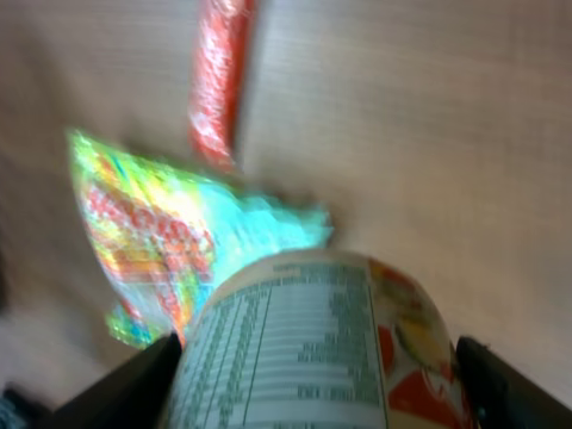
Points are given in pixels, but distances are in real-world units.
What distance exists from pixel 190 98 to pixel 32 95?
170mm

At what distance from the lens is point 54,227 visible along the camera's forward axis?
39.2 cm

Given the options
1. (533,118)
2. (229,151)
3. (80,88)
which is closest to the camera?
(533,118)

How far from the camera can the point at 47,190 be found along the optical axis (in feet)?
1.240

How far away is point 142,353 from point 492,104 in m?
0.186

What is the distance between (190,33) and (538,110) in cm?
20.9

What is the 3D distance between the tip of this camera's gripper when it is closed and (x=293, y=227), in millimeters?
133

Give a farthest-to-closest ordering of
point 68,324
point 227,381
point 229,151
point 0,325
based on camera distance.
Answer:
point 0,325, point 68,324, point 229,151, point 227,381

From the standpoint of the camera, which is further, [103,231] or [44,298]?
[44,298]

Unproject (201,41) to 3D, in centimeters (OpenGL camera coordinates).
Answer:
(-5.2, 10.8, -24.5)

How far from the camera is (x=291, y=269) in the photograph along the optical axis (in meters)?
0.082

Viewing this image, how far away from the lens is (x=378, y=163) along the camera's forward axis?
0.722ft

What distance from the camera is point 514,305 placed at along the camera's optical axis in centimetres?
20.7

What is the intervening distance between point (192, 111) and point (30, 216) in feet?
0.804

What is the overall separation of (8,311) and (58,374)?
0.098 metres

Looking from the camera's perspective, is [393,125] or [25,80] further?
[25,80]

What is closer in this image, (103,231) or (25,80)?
(103,231)

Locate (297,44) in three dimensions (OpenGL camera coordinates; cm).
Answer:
(0.7, 9.7, -22.1)

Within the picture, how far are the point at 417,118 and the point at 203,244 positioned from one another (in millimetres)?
160

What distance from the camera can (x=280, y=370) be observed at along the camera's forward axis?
0.062 metres

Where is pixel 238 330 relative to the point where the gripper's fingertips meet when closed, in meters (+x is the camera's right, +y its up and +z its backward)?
(-0.016, 0.013, 0.022)

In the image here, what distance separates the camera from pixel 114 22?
0.913ft

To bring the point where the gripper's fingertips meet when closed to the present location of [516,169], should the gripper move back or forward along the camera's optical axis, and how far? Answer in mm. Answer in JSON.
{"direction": "forward", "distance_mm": 92}

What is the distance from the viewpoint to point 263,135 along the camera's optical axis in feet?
0.820

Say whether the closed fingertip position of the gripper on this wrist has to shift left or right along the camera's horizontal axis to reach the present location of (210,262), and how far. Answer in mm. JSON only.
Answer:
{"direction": "left", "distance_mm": 59}

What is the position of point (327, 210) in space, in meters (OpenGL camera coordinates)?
(0.027, 0.003, -0.245)

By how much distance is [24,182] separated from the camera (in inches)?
15.44
